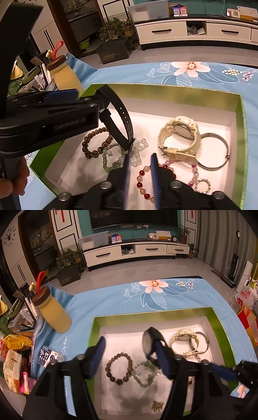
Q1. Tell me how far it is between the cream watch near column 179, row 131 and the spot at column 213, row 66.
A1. 25.8 centimetres

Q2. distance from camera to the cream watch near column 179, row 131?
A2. 20.4 centimetres

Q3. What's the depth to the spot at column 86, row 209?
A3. 5.2 centimetres

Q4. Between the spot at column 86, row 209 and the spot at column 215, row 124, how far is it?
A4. 23.0 centimetres

